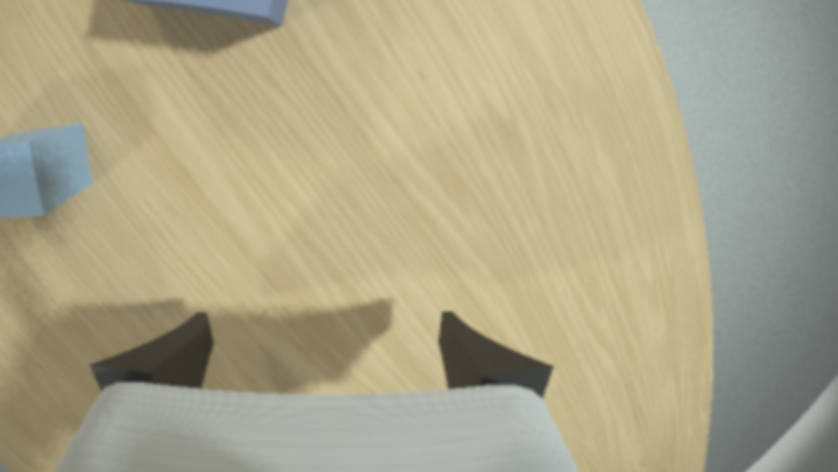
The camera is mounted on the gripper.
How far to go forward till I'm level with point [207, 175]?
2 centimetres
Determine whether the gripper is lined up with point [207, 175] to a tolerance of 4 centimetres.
No
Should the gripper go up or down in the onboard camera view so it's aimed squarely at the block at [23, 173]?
Up
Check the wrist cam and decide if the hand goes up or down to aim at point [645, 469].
Down
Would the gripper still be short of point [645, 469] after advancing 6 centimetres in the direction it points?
No
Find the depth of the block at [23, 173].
10 centimetres
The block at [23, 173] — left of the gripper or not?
Yes
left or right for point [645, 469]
Right
